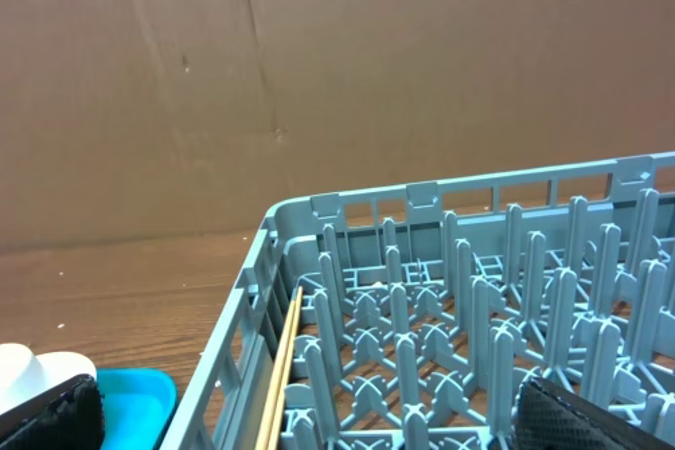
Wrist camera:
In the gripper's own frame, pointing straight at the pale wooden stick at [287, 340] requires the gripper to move down.
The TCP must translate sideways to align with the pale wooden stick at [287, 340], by 2 centimetres to the left.
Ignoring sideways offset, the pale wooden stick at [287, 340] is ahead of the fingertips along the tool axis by 22 centimetres.
